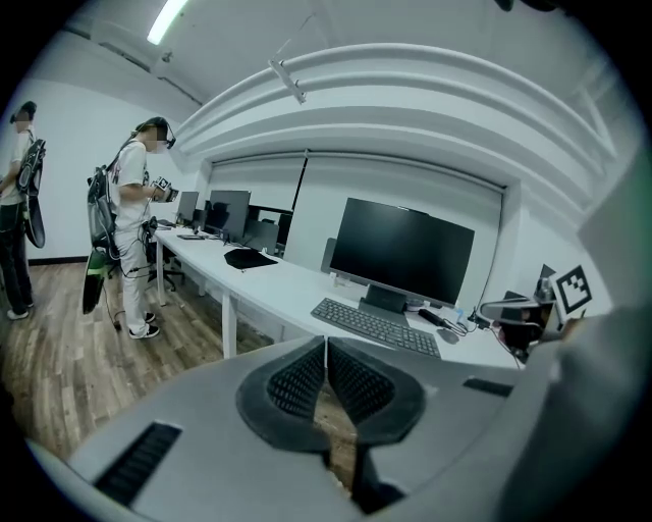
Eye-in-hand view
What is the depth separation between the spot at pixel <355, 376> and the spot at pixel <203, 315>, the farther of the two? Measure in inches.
About 47.1 in.
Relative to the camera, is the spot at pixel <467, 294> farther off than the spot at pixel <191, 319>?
No.
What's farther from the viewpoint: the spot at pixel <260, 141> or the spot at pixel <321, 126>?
The spot at pixel <260, 141>.
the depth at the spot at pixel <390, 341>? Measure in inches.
About 15.7 in.
